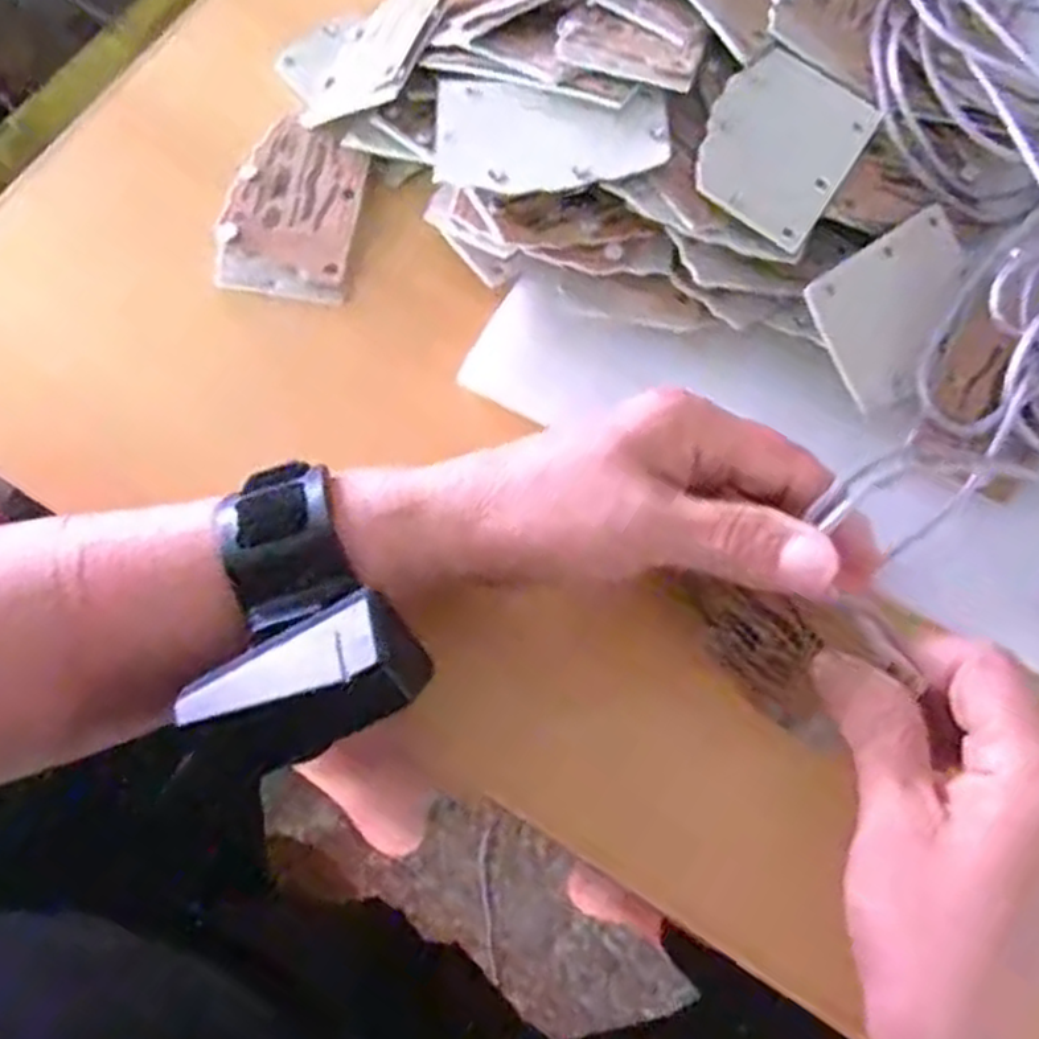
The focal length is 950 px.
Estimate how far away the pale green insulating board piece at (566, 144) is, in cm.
34.8
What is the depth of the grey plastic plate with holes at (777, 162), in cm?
36.0
